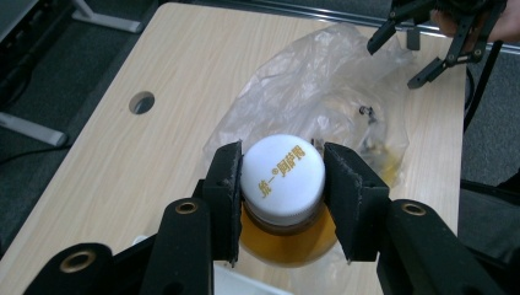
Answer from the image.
Question: How much is the width of the bottle?
[A] 12 mm [B] 26 mm [C] 6 mm
Answer: B

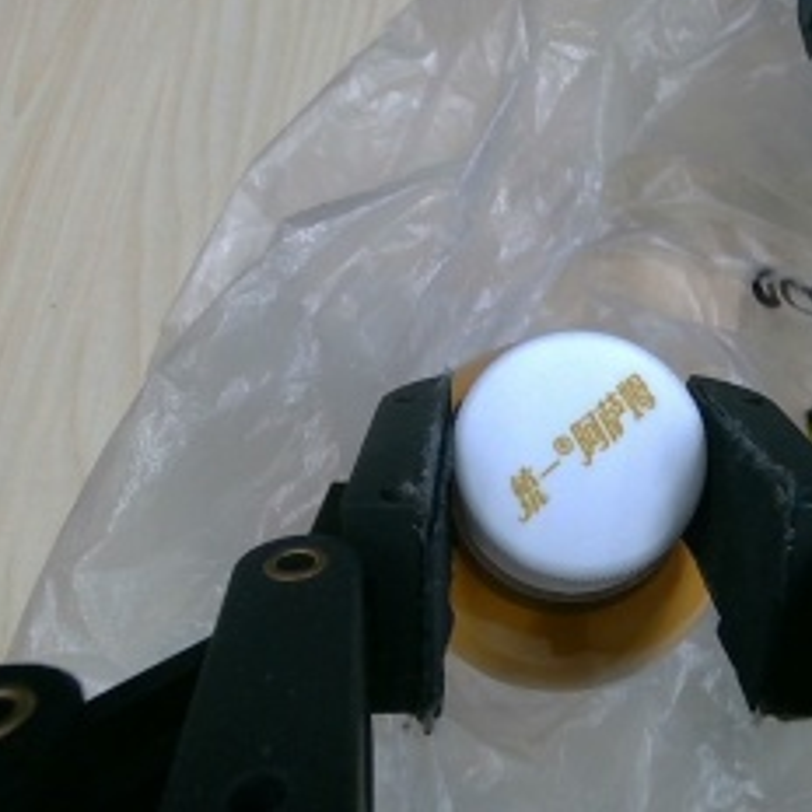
Question: How much is the width of the white cap? Measure in mm.
Answer: 30 mm

